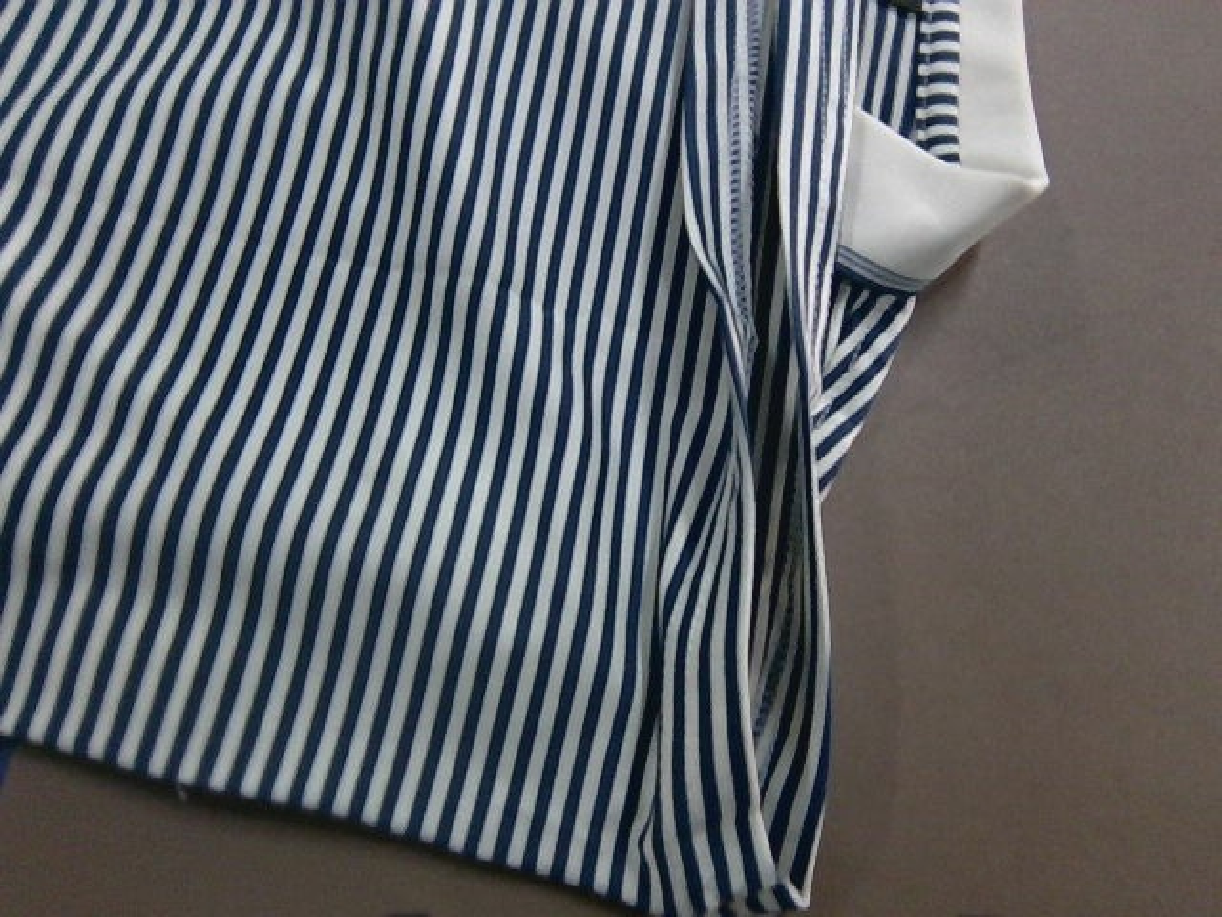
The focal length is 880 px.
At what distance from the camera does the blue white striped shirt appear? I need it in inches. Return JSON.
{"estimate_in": 8.2}

